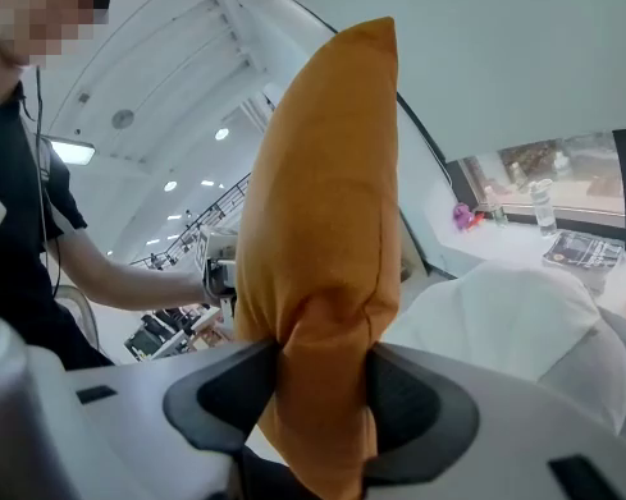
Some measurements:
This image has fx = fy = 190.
1. Relative to the camera, is point (227,258) farther off than the cushion at (327,220)?
yep
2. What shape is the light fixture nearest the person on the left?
It is a rectangular panel.
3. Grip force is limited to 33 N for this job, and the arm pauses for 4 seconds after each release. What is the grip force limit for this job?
The grip force limit is 33 N.
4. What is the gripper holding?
An orange-brown cushion.
5. How far from point (227,258) is point (346,276) in meters?
0.237
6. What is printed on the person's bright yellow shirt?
The person's shirt is not bright yellow; it is dark.
